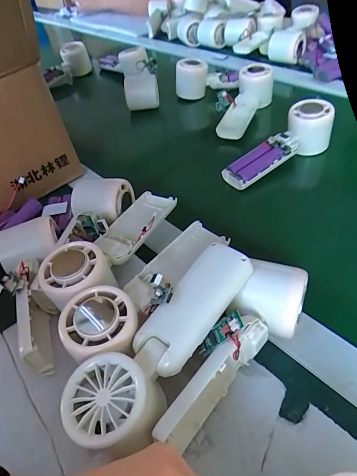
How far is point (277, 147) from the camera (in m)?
0.422
